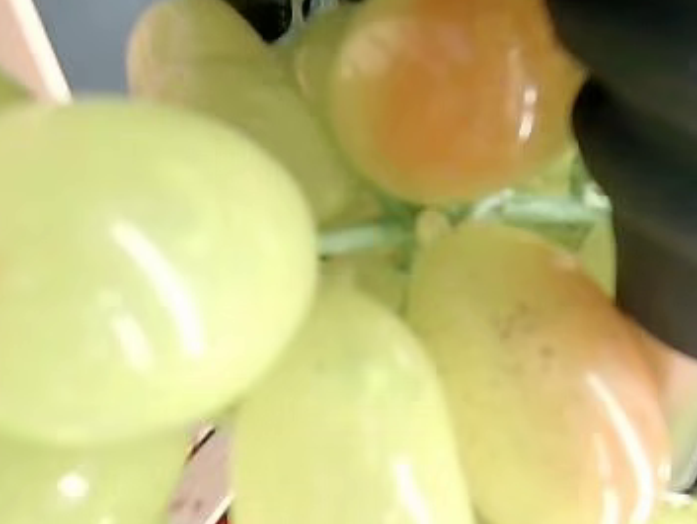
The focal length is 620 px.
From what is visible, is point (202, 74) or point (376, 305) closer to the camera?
point (376, 305)

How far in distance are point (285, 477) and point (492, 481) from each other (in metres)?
0.026

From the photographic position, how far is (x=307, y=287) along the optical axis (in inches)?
2.87

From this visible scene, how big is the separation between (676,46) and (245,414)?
6.0 cm

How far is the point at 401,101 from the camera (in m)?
0.080

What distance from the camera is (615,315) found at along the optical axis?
75 mm

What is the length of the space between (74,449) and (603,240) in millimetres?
70

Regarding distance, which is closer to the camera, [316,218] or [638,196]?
[638,196]

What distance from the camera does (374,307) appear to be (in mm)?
75

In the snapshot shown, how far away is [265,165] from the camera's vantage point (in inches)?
2.78

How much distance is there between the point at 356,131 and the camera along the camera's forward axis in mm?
86

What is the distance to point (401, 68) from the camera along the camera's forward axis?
7.9 centimetres

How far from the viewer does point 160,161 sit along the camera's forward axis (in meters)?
0.064

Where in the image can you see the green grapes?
(202, 388)

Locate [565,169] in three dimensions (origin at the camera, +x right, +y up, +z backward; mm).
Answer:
(31, 13, -86)

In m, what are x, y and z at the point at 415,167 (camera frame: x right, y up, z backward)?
(0.009, 0.012, -0.083)

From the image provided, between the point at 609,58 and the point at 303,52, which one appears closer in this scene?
the point at 609,58

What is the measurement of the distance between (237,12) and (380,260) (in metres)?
0.053
